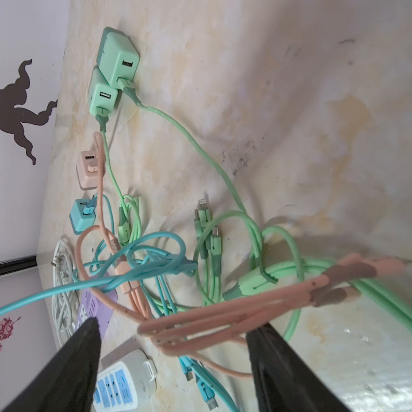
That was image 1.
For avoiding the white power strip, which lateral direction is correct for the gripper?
Right.
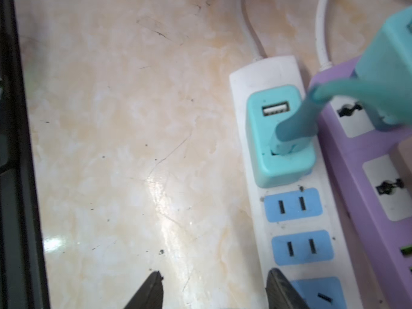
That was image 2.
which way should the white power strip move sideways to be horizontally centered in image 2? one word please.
Left.
